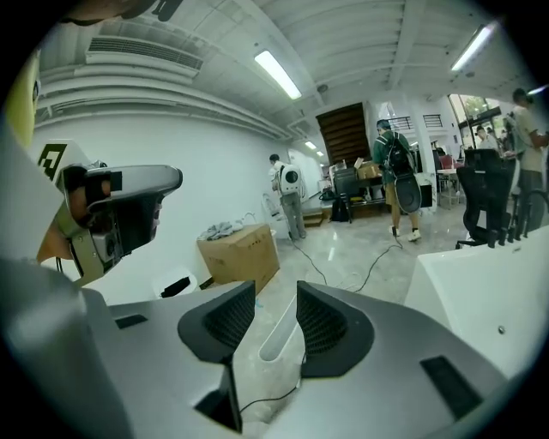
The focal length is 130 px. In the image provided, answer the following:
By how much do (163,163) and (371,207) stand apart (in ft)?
12.16

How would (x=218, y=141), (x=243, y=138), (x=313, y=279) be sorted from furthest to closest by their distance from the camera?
1. (x=243, y=138)
2. (x=218, y=141)
3. (x=313, y=279)

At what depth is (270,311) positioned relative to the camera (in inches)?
39.24

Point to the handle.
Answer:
(279, 330)

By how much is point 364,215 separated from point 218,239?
9.315 ft

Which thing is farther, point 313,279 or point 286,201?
point 286,201

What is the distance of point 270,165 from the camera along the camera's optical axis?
3166mm

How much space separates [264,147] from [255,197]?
4.818ft

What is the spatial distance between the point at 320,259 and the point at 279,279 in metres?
0.59

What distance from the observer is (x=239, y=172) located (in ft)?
7.53

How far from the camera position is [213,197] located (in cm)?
179.7

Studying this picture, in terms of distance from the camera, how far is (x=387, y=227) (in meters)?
1.80

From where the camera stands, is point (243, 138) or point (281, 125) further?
point (281, 125)

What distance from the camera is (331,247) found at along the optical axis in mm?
1798

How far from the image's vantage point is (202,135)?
66.78 inches

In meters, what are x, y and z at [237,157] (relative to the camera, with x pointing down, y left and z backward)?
(-1.158, 0.736, -2.280)

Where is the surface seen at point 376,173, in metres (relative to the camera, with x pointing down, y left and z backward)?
(-0.929, -2.072, -2.232)

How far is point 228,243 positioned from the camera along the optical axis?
1.15m
